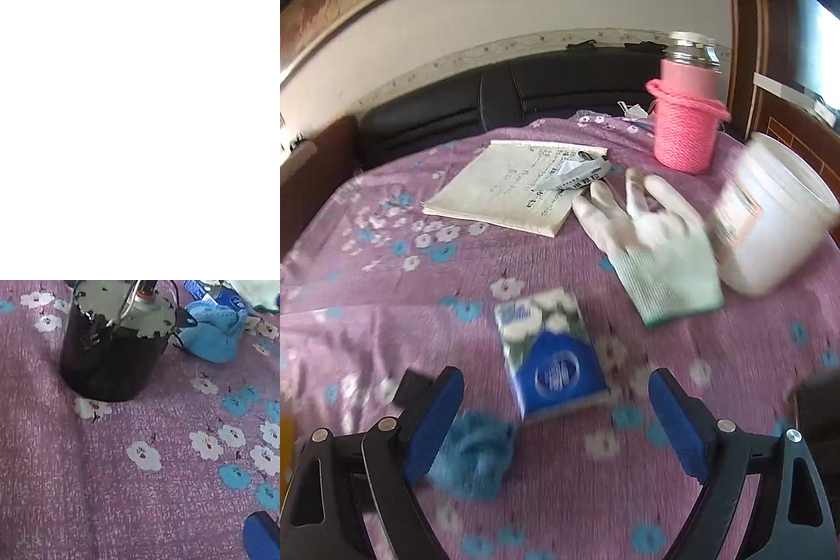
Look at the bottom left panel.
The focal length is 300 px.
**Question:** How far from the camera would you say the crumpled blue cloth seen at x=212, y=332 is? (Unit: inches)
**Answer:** 8.4 in

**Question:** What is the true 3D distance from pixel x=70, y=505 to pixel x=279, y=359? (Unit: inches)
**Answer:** 10.1 in

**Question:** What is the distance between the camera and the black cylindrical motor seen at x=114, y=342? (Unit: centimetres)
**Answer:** 13.8 cm

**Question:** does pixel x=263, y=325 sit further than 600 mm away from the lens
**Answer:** no

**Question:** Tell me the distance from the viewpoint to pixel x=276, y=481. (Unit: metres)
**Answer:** 0.173 m

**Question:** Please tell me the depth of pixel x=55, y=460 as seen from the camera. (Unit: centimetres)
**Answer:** 13.4 cm

